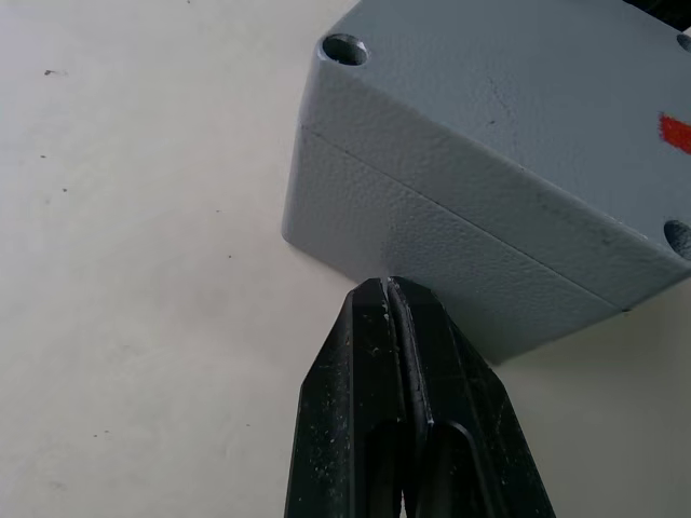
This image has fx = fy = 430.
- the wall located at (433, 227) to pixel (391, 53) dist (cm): 3.0
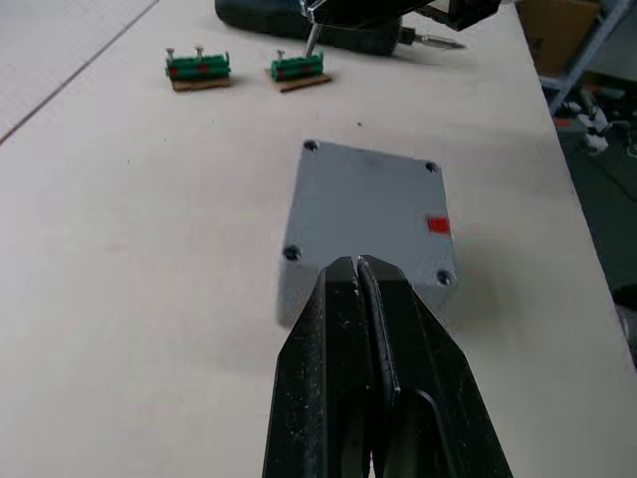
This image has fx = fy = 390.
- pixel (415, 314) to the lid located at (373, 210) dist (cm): 10.5
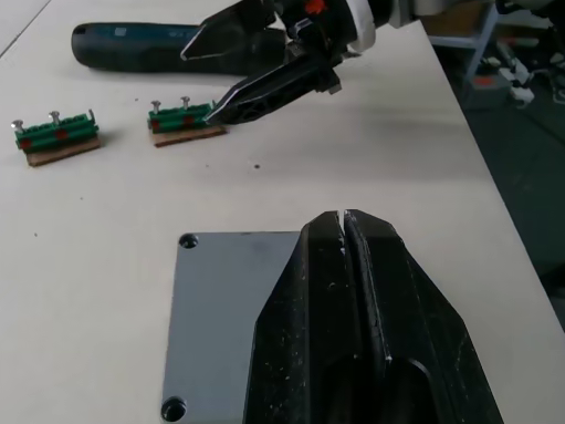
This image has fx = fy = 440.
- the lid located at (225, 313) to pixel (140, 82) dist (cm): 25.1
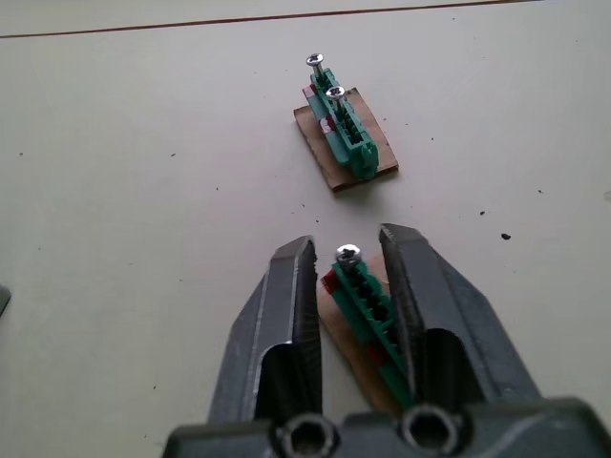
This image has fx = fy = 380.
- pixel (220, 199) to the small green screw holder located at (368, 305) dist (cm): 7.1
